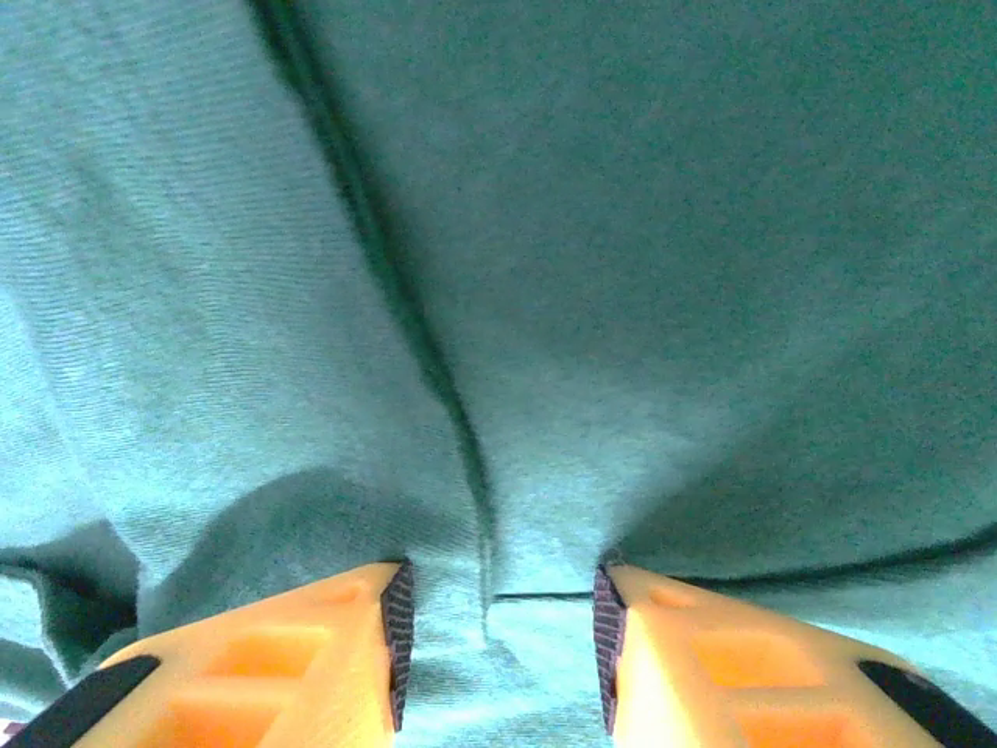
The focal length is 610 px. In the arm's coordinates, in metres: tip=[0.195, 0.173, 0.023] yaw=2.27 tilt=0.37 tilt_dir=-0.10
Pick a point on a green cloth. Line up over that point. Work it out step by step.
Green cloth: pixel (496, 295)
Where the gripper would land: (521, 534)
Error right in the image ~ -0.005 m
Error up in the image ~ 0.047 m
Image right, in the arm's axes = (cos(yaw), sin(yaw)) = (cos(2.27), sin(2.27)) = (-0.644, 0.765)
Image up, in the arm's axes = (-sin(yaw), cos(yaw)) = (-0.765, -0.644)
Move = error right * image right + error up * image up = -0.005 * (-0.644, 0.765) + 0.047 * (-0.765, -0.644) = (-0.033, -0.034) m
New position = tip + move = (0.195, 0.173) + (-0.033, -0.034) = (0.162, 0.139) m
Distance to move = sqrt((-0.033)**2 + (-0.034)**2) = 0.047 m
Lined up before moving (within 0.02 m)? 0.047 >= 0.02, so no
